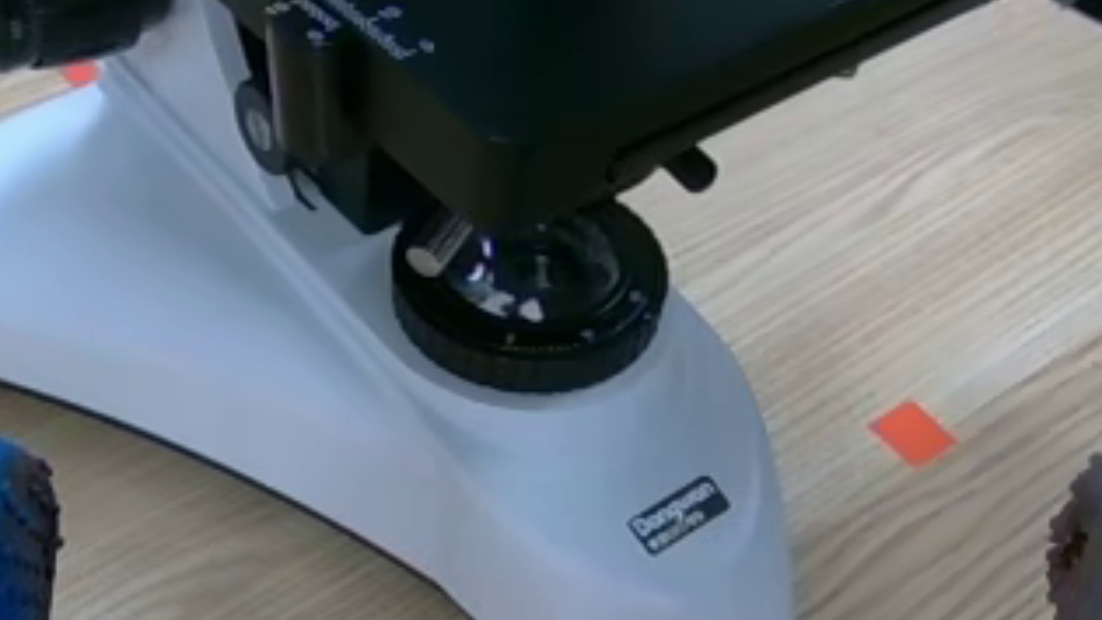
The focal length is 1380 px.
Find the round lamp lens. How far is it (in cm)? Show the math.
Position in the image: (530, 295)
Edges: (402, 316), (666, 288)
Apparent size = √((666 − 402)² + (316 − 288)²) = 265 px
Actual size ≈ 6.2 cm
Distance = focal length × actual size ÷ apparent size = 1380 × 6.2 ÷ 265 = 32.3 cm
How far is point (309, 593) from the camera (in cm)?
36.4
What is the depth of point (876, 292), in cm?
44.4
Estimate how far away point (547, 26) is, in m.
0.217
